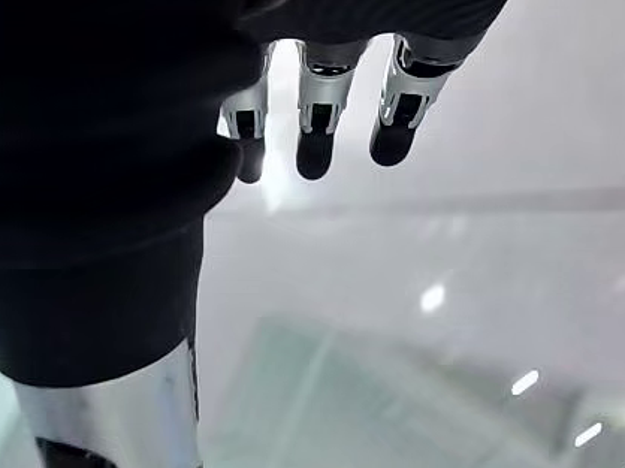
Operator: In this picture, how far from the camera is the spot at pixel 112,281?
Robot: About 59 mm
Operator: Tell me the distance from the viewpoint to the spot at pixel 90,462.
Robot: About 71 mm
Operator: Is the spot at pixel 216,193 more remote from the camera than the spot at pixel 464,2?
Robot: No
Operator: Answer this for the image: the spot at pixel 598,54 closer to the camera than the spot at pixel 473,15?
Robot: No
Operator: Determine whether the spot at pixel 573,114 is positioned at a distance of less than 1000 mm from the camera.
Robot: Yes
